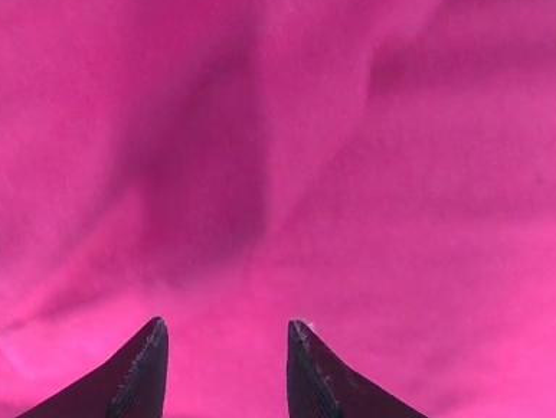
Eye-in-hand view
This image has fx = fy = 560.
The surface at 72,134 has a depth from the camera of 6.0 in.
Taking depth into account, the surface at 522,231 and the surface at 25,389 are 7.2 in apart.
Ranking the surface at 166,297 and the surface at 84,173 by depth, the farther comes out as the surface at 166,297.
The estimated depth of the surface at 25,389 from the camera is 8.1 in.
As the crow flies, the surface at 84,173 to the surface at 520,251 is 5.2 in.
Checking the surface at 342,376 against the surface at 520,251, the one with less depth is the surface at 342,376.
